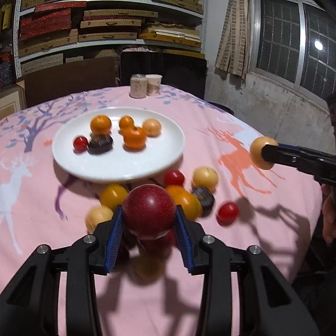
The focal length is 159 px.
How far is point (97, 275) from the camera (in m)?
0.137
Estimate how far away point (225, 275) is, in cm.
4.9
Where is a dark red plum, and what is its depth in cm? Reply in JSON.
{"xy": [149, 211], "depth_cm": 9.6}
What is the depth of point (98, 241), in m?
0.075
